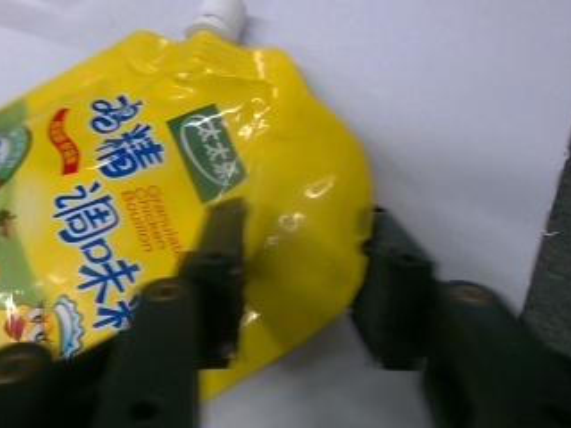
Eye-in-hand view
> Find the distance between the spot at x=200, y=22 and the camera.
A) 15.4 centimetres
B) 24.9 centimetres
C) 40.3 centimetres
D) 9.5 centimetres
A
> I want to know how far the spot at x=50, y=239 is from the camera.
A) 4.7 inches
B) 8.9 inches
A
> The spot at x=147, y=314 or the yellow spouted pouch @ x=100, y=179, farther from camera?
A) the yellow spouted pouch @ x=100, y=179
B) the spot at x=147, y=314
A
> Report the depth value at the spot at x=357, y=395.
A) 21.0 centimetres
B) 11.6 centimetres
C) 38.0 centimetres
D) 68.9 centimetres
B
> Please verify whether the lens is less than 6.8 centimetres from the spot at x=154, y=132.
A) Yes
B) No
B
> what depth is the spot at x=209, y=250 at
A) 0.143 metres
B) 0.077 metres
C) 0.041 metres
B
